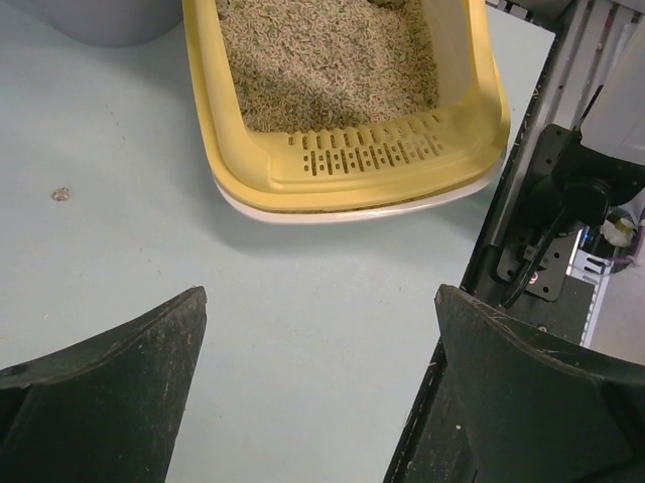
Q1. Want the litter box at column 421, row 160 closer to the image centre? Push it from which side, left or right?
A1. Right

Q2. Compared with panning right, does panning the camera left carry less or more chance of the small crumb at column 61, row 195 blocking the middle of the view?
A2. More

